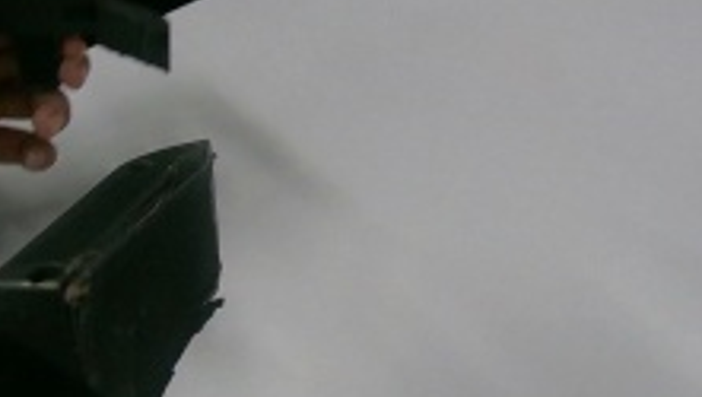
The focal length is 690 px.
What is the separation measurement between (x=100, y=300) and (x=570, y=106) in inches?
13.85

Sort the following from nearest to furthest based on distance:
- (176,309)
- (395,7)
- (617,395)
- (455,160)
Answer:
(176,309) < (617,395) < (455,160) < (395,7)

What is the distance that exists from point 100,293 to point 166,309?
14 mm

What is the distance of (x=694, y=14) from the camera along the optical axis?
1.374 feet

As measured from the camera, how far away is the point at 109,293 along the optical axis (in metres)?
0.07

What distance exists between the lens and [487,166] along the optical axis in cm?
36.2

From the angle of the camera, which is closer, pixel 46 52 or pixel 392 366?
pixel 392 366

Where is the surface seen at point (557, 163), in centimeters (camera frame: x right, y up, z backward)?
(10.8, 1.8, -35.2)

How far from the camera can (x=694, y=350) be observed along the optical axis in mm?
261

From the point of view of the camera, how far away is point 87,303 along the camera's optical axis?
6.6 centimetres

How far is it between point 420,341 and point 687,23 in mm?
276

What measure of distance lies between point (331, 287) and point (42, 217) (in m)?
0.19

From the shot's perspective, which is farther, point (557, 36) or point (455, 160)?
point (557, 36)

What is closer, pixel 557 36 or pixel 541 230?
pixel 541 230

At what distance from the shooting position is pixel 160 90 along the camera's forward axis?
49.3 cm

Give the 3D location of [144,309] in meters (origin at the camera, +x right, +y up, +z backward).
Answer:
(-0.021, -0.012, -0.076)

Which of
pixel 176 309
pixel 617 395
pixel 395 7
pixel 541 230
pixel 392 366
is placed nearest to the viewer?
pixel 176 309

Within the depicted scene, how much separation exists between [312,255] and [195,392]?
8.2 centimetres

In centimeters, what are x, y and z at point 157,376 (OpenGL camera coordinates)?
(-2.1, -1.9, -8.0)

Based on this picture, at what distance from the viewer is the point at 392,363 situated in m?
0.29

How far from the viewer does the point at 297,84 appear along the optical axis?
46.0cm

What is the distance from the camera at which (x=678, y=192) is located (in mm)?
319

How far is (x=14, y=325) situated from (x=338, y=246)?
28.2 centimetres
